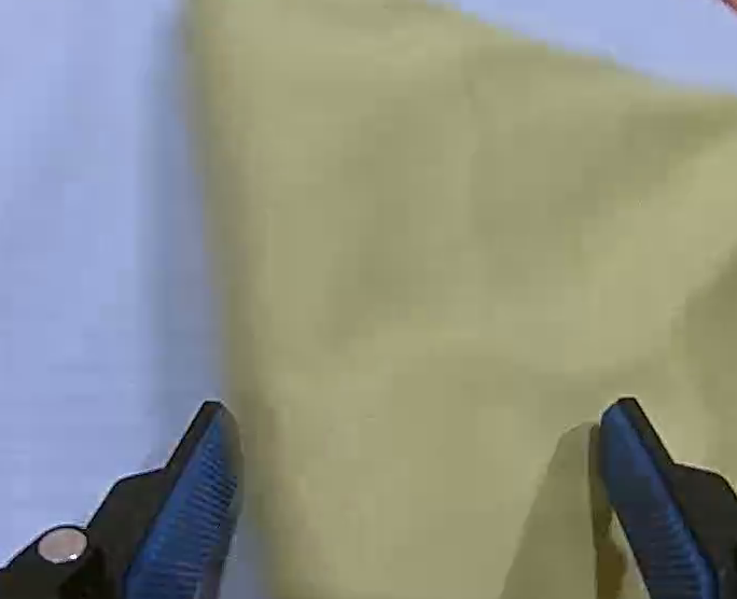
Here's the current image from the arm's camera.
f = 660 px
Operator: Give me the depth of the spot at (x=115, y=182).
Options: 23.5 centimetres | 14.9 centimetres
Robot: 14.9 centimetres
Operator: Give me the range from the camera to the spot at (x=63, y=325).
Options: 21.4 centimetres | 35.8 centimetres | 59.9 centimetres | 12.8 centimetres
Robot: 12.8 centimetres
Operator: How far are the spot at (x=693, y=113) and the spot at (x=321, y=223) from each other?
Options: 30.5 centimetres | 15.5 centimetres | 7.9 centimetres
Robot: 15.5 centimetres
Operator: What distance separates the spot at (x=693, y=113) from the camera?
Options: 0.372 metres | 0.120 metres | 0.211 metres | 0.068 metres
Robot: 0.211 metres
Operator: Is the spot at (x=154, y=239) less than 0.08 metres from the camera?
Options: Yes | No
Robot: No
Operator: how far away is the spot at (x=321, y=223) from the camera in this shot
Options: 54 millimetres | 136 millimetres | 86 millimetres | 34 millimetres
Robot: 136 millimetres
